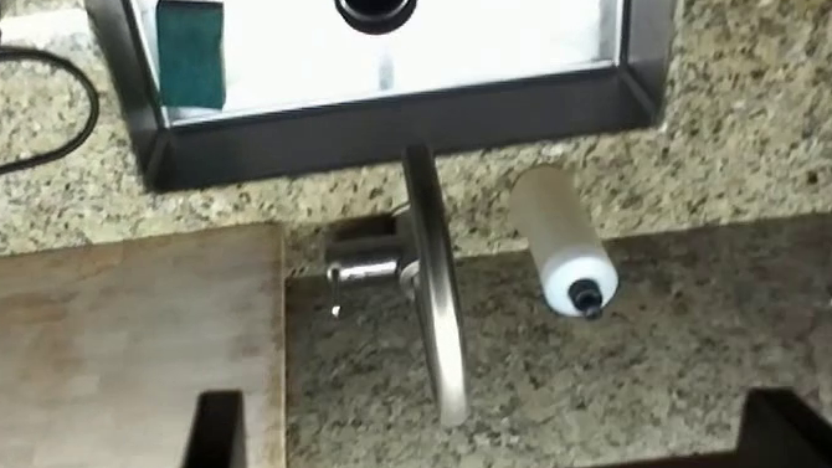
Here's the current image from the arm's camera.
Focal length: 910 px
End to end, the green rectangular sponge spans about 11.2 centimeters.
Comparing the green rectangular sponge with the pale wooden board, the nearer to the camera is the pale wooden board.
The green rectangular sponge has a width of 7.0 centimeters.
